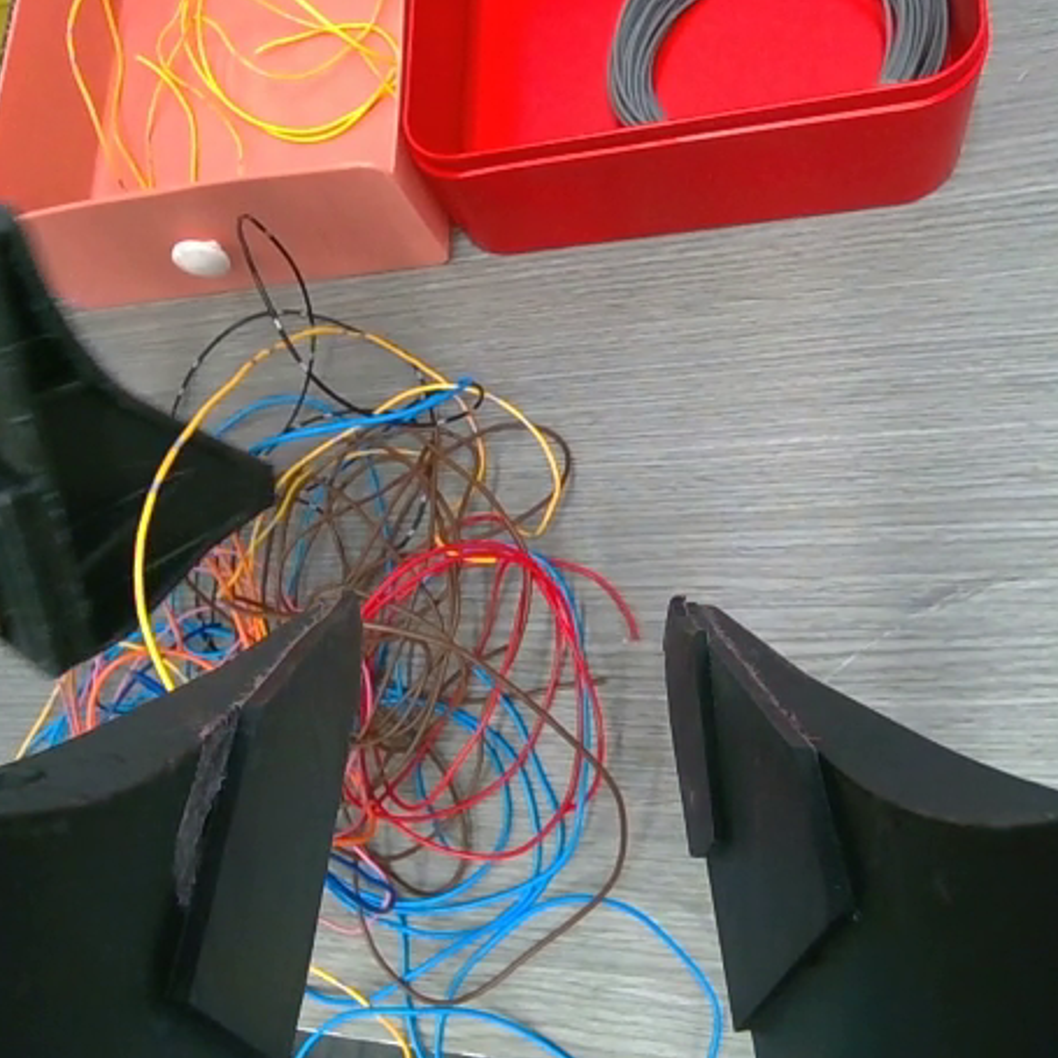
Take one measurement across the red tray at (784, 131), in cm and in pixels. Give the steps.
Physical size: about 18.2 cm
Edge pixels: (403, 106), (970, 106)
Size in pixels = 970 - 403 = 567 px
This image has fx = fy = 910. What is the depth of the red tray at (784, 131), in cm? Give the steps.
Distance = focal length * physical size / size in pixels = 910 * 18.2 / 567 = 29.2 cm
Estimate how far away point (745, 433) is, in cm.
30.9
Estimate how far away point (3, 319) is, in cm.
16.6
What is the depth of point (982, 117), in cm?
31.1
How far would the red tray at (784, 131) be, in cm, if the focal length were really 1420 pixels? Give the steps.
Distance = focal length * physical size / size in pixels = 1420 * 18.2 / 567 = 45.6 cm
